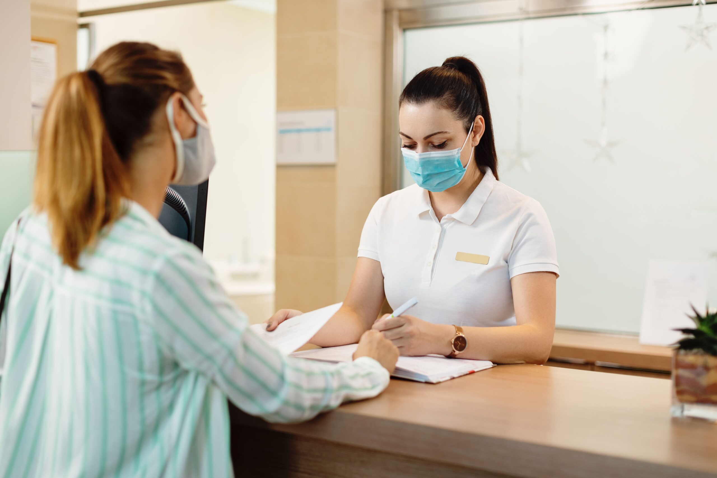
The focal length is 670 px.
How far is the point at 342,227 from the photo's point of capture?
3.35 m

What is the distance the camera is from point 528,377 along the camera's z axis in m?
1.34

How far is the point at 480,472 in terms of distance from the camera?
1046 millimetres

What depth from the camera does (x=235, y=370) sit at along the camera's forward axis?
940 mm

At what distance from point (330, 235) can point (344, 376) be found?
2251 millimetres

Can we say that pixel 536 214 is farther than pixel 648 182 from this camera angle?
No

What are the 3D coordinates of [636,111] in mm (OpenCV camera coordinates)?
(1253, -573, 2998)

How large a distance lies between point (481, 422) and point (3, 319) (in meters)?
0.78

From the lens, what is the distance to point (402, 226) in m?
1.89

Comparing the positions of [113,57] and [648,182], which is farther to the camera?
[648,182]

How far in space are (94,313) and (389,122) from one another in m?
2.77

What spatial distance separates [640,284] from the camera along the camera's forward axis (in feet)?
9.93

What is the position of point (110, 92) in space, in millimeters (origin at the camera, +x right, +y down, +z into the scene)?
(-369, -218, 990)

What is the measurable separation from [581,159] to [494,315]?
1.66m

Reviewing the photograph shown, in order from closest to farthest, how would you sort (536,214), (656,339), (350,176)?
(536,214)
(656,339)
(350,176)

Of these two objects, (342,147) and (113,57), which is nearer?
(113,57)

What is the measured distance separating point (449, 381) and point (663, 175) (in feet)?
6.99

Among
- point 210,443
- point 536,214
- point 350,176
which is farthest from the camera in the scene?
point 350,176

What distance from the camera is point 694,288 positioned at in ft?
9.04

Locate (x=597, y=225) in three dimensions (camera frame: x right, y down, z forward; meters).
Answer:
(1.11, -0.06, 3.10)

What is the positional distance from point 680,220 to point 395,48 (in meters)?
1.63

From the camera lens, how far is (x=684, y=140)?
2910mm

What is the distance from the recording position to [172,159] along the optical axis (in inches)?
42.2
